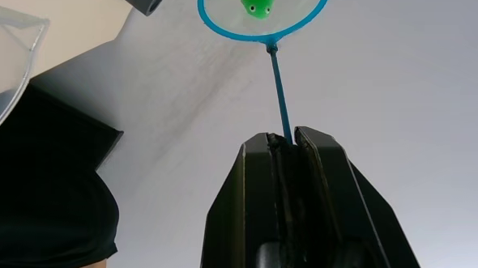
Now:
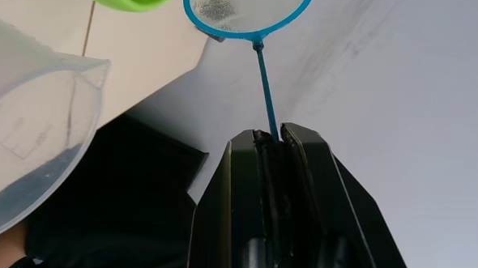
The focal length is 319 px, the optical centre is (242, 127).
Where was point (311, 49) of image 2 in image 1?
hidden
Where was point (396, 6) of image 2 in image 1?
hidden
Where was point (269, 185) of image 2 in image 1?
on the gripper
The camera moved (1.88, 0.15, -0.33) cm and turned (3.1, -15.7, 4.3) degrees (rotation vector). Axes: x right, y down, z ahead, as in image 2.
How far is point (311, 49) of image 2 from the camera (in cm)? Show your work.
In image 1: hidden, so can't triangulate
Depth ≈ 66.6 cm
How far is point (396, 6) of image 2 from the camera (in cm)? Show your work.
In image 1: hidden, so can't triangulate
Depth ≈ 57.6 cm
